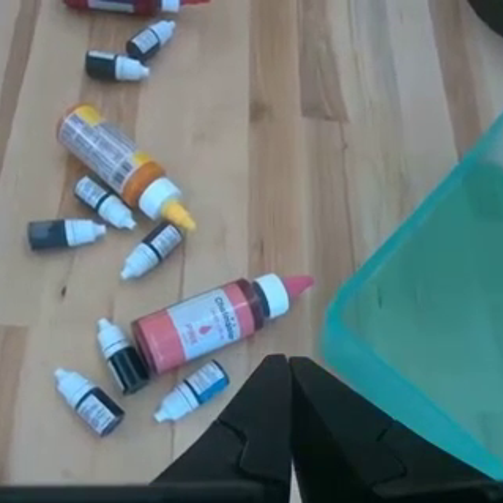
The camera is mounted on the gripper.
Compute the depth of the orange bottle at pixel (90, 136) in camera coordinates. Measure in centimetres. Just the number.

34.4

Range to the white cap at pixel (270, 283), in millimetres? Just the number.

325

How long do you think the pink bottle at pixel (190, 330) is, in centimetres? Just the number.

12.2

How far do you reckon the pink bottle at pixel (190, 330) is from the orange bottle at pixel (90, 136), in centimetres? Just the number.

15.2

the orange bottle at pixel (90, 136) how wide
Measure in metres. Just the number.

0.032

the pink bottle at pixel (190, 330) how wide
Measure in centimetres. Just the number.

3.5

